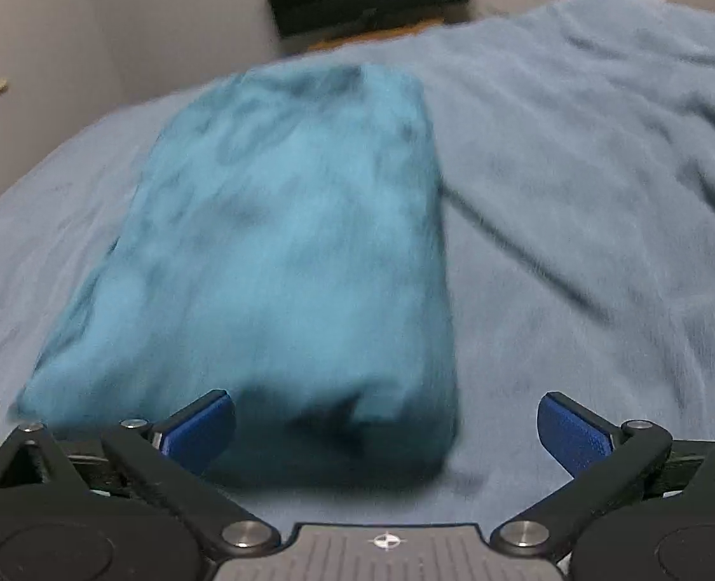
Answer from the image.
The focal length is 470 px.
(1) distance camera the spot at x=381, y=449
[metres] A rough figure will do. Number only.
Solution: 0.23
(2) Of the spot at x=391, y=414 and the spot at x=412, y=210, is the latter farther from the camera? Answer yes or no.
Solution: yes
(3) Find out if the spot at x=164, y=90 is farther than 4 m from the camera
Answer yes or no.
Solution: no
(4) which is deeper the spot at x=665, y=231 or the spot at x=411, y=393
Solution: spot at x=665, y=231
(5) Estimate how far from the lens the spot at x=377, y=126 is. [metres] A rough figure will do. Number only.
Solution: 0.34
